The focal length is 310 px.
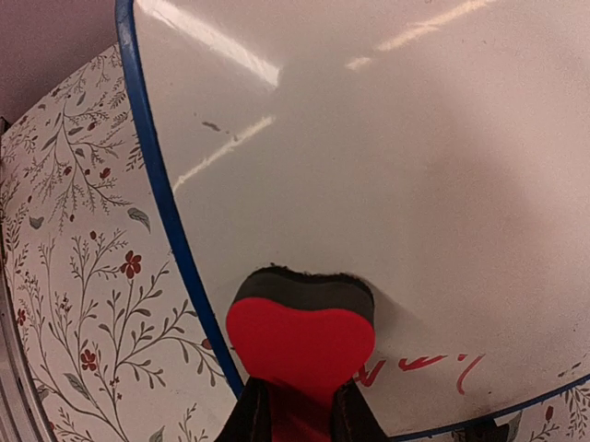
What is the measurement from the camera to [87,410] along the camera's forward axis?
153 millimetres

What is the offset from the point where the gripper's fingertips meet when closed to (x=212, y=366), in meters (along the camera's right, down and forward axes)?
(-0.050, 0.033, 0.071)

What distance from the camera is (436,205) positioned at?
0.080m

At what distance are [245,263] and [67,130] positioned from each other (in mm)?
330

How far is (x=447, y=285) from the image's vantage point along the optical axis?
0.090 metres

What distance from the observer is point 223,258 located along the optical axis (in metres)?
0.087

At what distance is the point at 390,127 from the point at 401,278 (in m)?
0.044

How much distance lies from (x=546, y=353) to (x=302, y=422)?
0.116m

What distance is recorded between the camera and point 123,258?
0.662 feet

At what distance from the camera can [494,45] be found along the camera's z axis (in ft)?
0.204

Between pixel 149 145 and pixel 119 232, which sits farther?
pixel 119 232

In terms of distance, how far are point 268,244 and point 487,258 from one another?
0.068m

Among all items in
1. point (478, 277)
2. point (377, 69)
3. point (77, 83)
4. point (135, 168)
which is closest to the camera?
point (377, 69)

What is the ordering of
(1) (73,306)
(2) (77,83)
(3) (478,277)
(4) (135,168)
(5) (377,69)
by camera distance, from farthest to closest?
(2) (77,83) → (4) (135,168) → (1) (73,306) → (3) (478,277) → (5) (377,69)

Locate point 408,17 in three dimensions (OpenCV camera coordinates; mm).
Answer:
(27, -49, 62)

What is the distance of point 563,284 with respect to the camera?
0.090 metres

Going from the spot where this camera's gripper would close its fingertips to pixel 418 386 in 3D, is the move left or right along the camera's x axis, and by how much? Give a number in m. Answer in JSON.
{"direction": "right", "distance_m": 0.048}

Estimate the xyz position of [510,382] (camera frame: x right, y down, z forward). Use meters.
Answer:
(0.102, 0.078, 0.112)

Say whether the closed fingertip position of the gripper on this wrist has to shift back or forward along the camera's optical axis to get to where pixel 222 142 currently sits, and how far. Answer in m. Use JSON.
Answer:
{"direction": "back", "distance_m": 0.018}

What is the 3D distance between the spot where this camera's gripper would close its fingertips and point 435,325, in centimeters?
4.9

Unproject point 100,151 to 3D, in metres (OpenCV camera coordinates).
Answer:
(-0.185, -0.064, 0.254)

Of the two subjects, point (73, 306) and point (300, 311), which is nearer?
point (300, 311)

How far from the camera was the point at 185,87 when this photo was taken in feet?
0.232

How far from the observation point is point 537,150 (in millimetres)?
72

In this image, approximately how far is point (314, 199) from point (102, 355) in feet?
0.622

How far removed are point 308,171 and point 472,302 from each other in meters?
0.071
